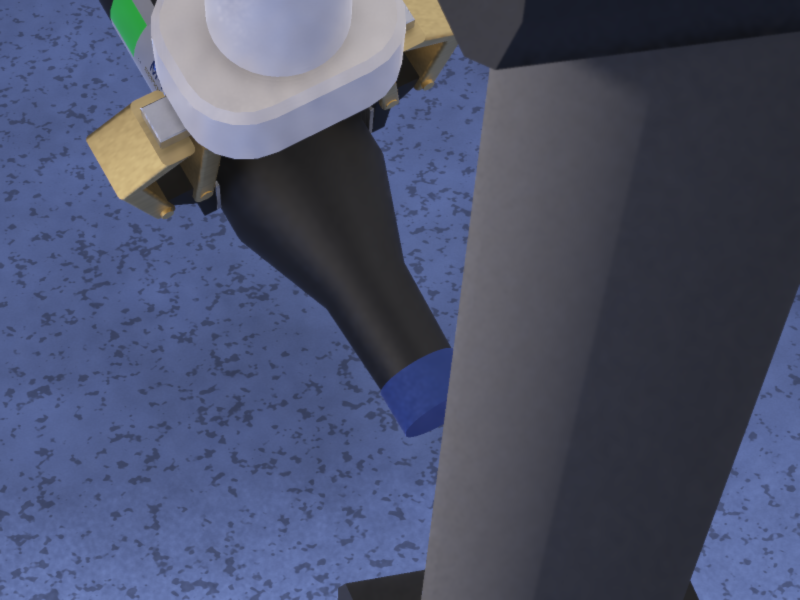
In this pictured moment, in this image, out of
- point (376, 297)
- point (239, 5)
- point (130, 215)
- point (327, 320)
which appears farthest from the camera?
point (130, 215)

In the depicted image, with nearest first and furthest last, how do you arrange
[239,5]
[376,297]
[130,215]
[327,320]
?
[239,5] < [376,297] < [327,320] < [130,215]

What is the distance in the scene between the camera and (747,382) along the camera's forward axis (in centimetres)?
26.6

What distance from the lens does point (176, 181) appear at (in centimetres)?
63.3

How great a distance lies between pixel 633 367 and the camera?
0.827ft

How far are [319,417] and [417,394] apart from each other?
0.250ft

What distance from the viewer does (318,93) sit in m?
0.58

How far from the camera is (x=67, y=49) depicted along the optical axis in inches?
35.16

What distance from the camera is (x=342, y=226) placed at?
0.64m

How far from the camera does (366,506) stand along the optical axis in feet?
2.15

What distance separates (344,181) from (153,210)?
0.07 meters

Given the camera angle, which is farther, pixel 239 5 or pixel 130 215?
pixel 130 215

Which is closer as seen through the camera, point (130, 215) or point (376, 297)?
point (376, 297)

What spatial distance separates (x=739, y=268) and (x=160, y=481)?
453mm

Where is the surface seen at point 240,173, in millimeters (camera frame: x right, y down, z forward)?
(-55, -44, 642)

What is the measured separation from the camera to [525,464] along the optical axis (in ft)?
0.92

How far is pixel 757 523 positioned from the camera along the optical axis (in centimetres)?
64.7

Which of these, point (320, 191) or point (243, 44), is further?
point (320, 191)

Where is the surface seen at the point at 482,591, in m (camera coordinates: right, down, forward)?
(0.014, 0.050, 0.316)

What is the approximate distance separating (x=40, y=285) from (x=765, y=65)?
579 mm

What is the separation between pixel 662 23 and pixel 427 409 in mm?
439

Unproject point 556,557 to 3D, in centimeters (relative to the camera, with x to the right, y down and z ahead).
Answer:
(2.5, 4.1, 29.6)

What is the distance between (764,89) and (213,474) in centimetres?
48.0
